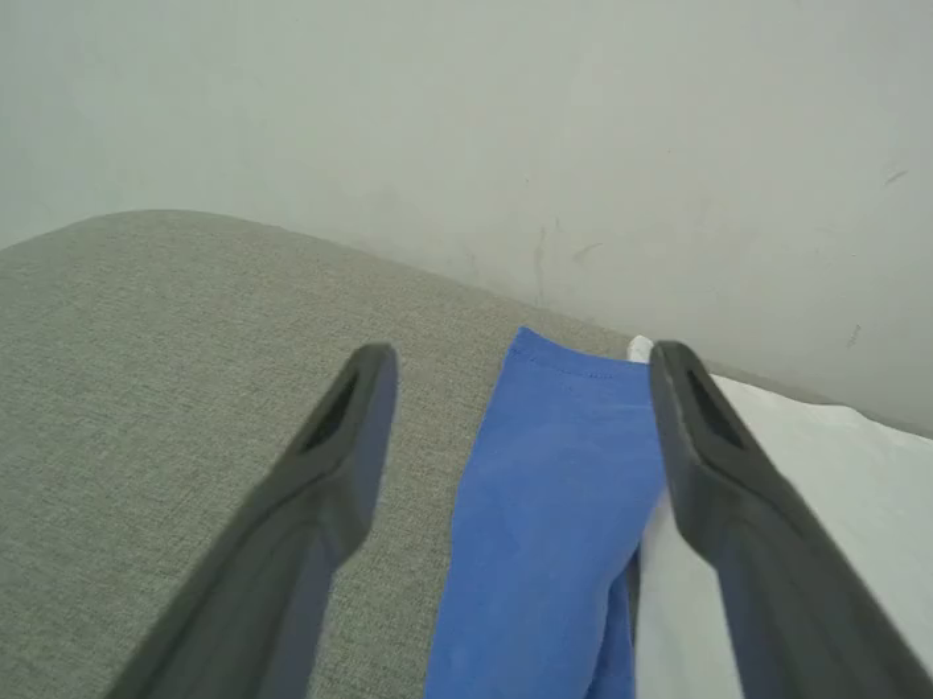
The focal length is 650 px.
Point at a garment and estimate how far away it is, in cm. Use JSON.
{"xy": [529, 666], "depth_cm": 19.0}
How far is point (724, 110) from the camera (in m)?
0.440
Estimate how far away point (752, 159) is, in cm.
45.1
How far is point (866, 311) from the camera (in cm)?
48.8
